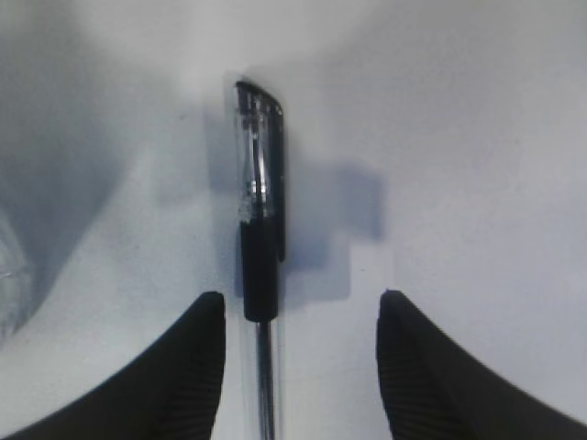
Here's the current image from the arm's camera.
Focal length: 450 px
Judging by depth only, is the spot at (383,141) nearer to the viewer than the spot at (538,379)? yes
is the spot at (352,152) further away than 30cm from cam no
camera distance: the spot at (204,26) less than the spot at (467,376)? no
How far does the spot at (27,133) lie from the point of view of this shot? 11.8cm
